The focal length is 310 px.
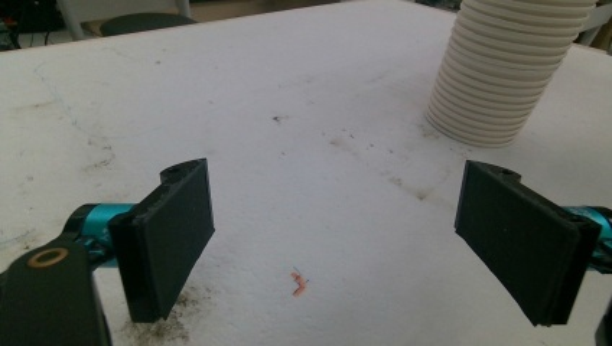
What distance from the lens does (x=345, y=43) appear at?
0.395 meters

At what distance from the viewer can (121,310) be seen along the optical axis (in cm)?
12.2

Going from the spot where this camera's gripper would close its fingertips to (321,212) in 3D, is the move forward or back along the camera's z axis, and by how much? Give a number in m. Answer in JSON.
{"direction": "forward", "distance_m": 0.057}

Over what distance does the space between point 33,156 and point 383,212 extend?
8.27 inches

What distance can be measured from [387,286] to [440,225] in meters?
0.053

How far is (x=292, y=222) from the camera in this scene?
16.3 cm

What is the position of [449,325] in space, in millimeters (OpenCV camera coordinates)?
(59, 62, 128)

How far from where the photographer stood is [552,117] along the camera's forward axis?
281 mm

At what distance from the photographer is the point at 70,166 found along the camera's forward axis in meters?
0.183

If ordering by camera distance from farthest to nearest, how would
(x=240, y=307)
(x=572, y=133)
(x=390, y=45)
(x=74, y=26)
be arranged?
(x=74, y=26) > (x=390, y=45) > (x=572, y=133) > (x=240, y=307)

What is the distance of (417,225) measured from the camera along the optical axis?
168mm

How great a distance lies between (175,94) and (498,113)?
0.809 ft

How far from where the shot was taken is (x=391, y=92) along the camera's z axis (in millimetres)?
294

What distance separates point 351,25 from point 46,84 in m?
0.379

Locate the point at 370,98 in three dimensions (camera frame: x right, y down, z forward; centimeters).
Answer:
(5.7, -6.7, 27.9)

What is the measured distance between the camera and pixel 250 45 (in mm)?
362

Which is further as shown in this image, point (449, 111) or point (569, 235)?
point (449, 111)

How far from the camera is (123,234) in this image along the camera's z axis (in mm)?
61

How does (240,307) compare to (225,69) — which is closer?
(240,307)

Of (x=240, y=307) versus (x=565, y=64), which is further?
(x=565, y=64)

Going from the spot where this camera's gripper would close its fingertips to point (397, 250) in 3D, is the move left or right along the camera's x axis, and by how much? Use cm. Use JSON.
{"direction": "right", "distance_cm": 3.6}

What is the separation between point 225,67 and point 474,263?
0.271 metres

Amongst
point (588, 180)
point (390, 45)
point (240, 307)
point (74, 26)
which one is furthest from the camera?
point (74, 26)

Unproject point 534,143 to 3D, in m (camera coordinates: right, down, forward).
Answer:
(0.179, -0.023, 0.243)

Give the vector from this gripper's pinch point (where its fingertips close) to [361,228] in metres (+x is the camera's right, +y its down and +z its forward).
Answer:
(0.019, 0.021, 0.050)

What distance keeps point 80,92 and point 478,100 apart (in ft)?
0.992

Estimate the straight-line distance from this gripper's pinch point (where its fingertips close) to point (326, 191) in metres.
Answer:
0.070
